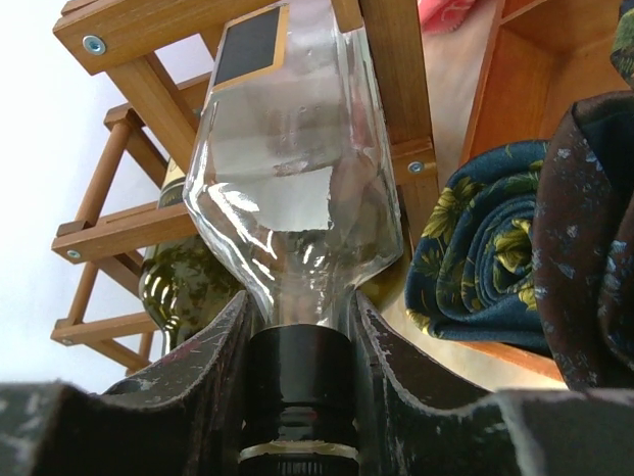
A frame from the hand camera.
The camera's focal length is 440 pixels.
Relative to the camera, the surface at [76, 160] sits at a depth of 20 inches.
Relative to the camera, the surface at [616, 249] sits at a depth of 5 inches.
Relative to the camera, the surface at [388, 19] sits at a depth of 6 inches.
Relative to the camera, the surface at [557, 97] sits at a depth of 10 inches.
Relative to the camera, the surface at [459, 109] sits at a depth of 13 inches.
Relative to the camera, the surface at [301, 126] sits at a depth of 5 inches.
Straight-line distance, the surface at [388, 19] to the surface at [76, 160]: 18 inches.
